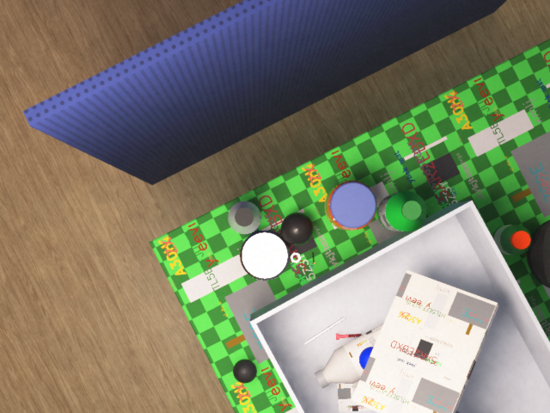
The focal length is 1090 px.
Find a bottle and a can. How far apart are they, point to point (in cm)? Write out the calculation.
Bottle: at (512, 239), depth ~ 178.7 cm
Can: at (265, 255), depth ~ 185.4 cm
Offset in the image plane ~ 40.7 cm
Depth offset = 185.4 - 178.7 = 6.7 cm
Straight-line distance = sqrt(offset in the image plane**2 + depth offset**2) = sqrt(40.7**2 + 6.7**2) = 41.2 cm
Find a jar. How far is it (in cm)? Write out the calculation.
Location: (351, 206)
Edges: (325, 205), (376, 205)
Apparent size = 376 - 325 = 51 px
Actual size ~ 8.5 cm
Distance = focal length * actual size / apparent size = 1090 * 8.5 / 51 = 181.7 cm
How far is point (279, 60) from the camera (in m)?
1.78
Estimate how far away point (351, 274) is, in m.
1.89
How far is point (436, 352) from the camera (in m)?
1.73
